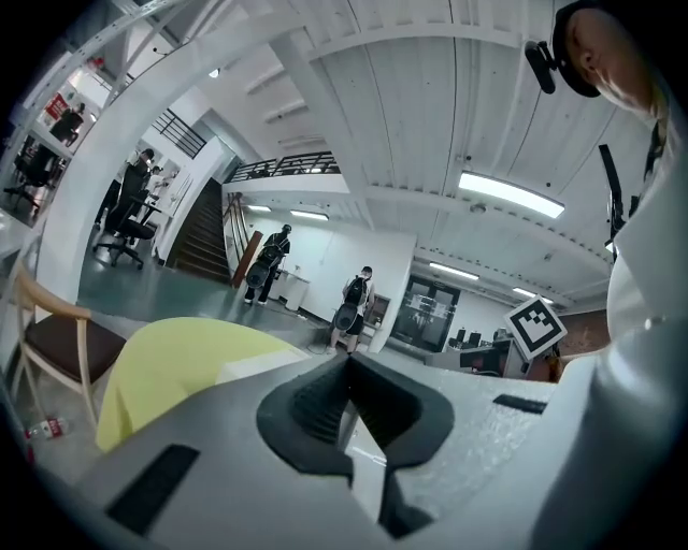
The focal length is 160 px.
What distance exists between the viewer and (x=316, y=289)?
12.298 ft

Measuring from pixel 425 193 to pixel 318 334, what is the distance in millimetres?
2958

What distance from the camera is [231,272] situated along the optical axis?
3151 mm

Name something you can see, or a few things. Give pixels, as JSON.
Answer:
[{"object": "cloth", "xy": [182, 361]}]

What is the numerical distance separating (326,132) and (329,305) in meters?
3.119

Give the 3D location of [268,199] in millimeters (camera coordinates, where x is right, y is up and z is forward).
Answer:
(-2317, 2187, 4344)

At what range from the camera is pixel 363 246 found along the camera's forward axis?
3.699 m

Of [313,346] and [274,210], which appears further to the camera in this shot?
[274,210]

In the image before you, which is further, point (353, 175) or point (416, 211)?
point (416, 211)

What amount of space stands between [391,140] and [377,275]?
247.4 centimetres

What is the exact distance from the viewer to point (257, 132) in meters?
5.081

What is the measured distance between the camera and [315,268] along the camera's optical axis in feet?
12.872

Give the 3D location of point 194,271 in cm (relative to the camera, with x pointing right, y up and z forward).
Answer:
(-268.7, 1.8, 225.6)

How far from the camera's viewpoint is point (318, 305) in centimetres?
362.1

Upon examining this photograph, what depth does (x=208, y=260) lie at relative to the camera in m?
2.628

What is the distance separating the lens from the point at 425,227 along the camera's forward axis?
303.9 cm

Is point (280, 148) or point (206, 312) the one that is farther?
point (280, 148)

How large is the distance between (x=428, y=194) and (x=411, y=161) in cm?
60.6
